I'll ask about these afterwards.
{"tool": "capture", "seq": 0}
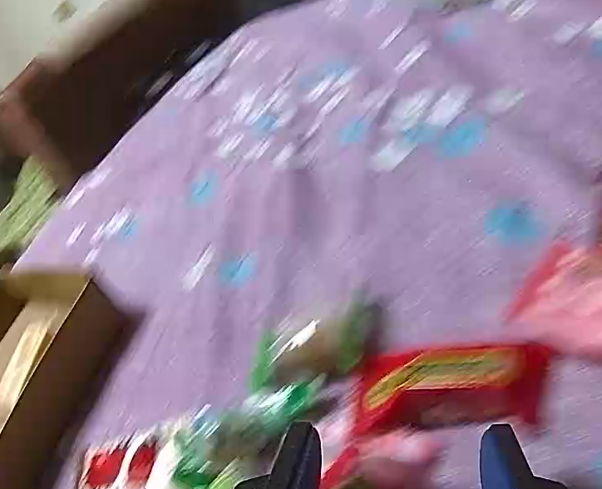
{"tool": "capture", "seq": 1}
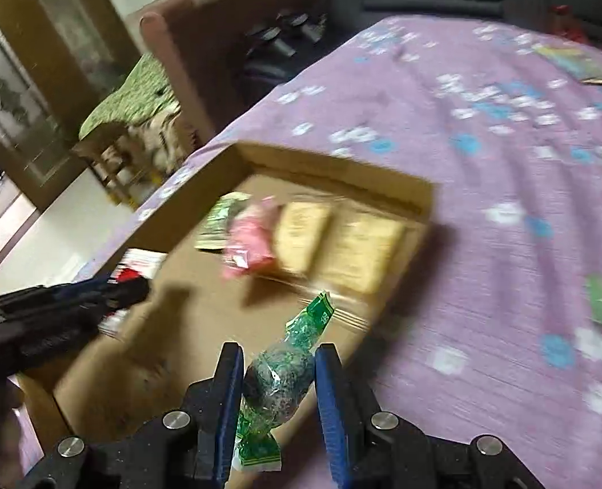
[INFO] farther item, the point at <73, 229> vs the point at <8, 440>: The point at <73, 229>.
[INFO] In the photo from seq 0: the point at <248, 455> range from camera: 18 cm.
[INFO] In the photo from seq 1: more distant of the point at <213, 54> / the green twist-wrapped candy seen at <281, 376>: The point at <213, 54>.
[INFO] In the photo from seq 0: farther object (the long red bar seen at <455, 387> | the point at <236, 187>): The point at <236, 187>.
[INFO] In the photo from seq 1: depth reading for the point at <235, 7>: 114 cm.
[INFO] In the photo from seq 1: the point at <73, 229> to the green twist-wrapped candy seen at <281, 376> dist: 240 cm.
